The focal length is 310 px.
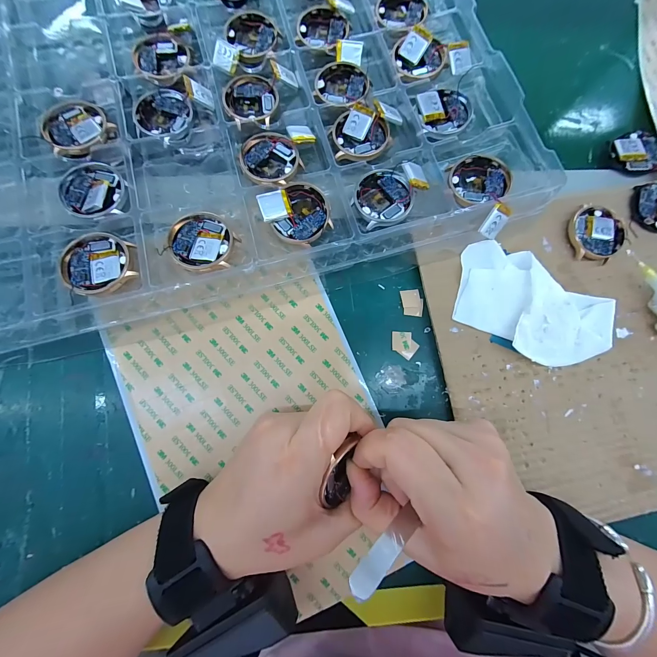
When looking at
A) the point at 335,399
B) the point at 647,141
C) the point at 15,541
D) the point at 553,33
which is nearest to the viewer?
the point at 335,399

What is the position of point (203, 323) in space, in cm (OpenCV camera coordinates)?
(-9.7, -0.4, 23.6)

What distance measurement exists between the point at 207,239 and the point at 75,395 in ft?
0.49

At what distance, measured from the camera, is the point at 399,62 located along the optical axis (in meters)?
0.26

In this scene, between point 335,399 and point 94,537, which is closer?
point 335,399

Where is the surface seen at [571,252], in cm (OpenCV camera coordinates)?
(19.8, -6.2, 24.9)

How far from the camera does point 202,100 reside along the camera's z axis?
0.24 m

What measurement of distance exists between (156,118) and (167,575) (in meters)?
0.31

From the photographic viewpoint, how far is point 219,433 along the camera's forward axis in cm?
22.4

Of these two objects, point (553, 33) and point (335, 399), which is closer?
point (335, 399)

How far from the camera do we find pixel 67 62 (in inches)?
10.59

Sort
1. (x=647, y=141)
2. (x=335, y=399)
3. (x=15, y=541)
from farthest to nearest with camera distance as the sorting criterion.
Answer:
(x=647, y=141) → (x=15, y=541) → (x=335, y=399)

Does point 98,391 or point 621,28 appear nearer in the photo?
point 98,391

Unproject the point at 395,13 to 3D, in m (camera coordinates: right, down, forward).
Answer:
(0.060, -0.283, 0.275)

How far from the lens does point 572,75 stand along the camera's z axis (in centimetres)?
30.6

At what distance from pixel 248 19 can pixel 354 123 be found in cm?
14.1

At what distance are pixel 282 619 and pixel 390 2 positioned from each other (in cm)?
47.9

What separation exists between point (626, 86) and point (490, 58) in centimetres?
17.1

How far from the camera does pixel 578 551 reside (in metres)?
0.16

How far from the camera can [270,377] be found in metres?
0.23

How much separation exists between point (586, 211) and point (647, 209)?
0.165ft

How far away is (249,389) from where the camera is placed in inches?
9.07

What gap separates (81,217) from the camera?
220 mm
